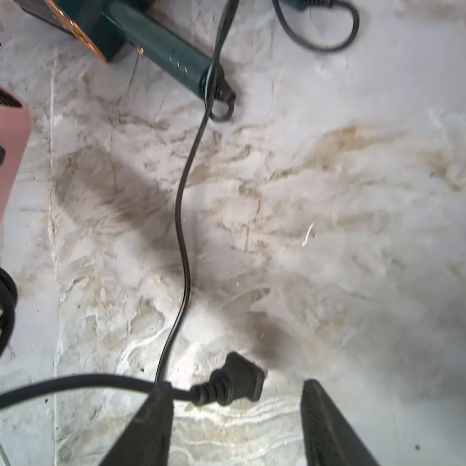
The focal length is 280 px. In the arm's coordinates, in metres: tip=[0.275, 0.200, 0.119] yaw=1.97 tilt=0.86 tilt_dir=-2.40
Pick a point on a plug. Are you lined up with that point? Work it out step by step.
Plug: pixel (236, 380)
Where the gripper would land if lowered vertically: (295, 368)
Gap right in the picture ≈ -0.027 m
Gap up in the picture ≈ -0.004 m
Picture right, in the arm's axes = (cos(yaw), sin(yaw)) = (cos(1.97), sin(1.97)) = (-0.389, 0.921)
Picture up, in the arm's axes = (-sin(yaw), cos(yaw)) = (-0.921, -0.389)
Move = gap right * picture right + gap up * picture up = -0.027 * (-0.389, 0.921) + (-0.004) * (-0.921, -0.389) = (0.014, -0.023) m
New position = tip + move = (0.275, 0.200) + (0.014, -0.023) = (0.289, 0.177) m
Distance to move = sqrt(0.014^2 + (-0.023)^2) = 0.027 m
Lined up (within 0.02 m)? 0.027 >= 0.02, so no
